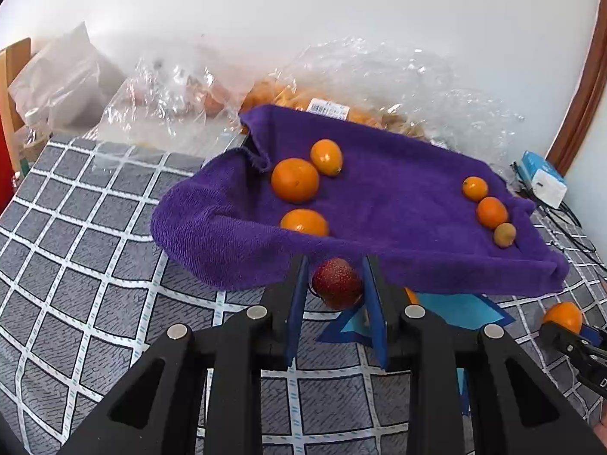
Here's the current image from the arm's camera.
which is narrower irl: the red fruit near (337,283) or the large orange near (294,176)?

the red fruit

Tell me whether the towel near (394,203) has to head closer to the camera or farther from the camera to reach the oval orange fruit near (306,221).

closer

Should the large orange near (294,176) go down or up in the frame in order to reach the red fruit near (337,283)?

down

